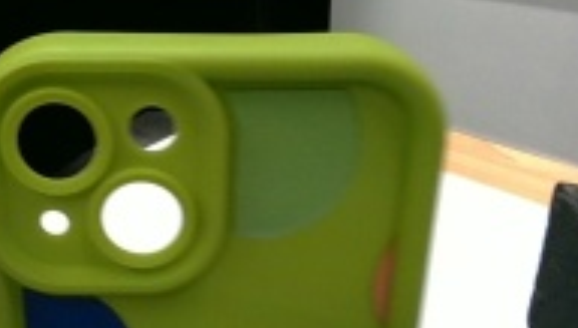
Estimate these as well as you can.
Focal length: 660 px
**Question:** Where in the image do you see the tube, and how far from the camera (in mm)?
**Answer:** This image doesn't seem to have a tube in it.

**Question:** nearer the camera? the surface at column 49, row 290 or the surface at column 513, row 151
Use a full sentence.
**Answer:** In the comparison between the surface at column 49, row 290 and the surface at column 513, row 151, the closer to the camera is the surface at column 49, row 290.

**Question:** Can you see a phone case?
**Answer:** yes

